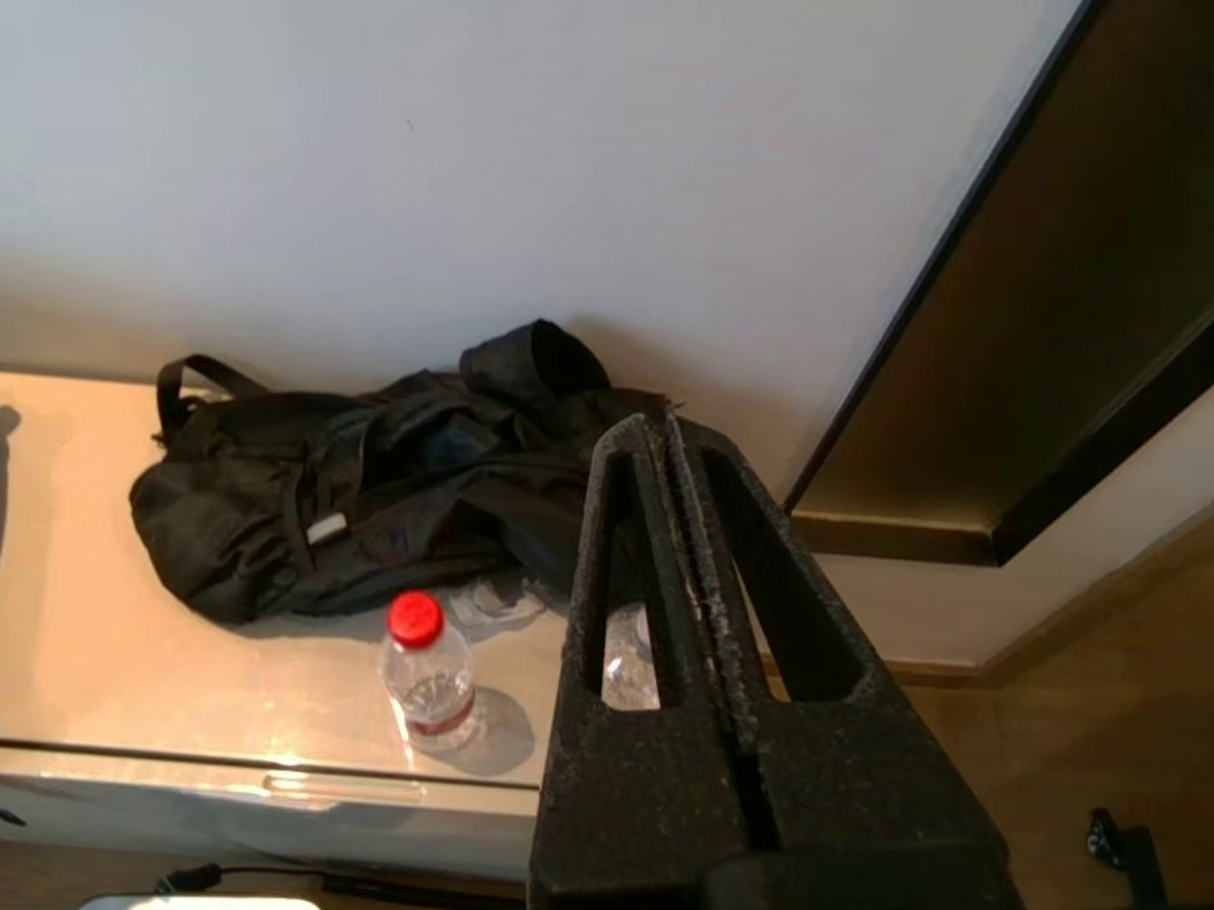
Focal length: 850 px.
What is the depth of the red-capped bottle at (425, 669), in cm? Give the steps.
True size: about 5.9 cm
Edges: (382, 675), (470, 664)
Size in the image = sqrt((470 - 382)^2 + (675 - 664)^2) = 89 px
Depth = focal length * true size / size in the image = 850 * 5.9 / 89 = 56.3 cm
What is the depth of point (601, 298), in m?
0.76
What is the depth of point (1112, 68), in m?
0.55
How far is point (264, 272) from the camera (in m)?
0.75
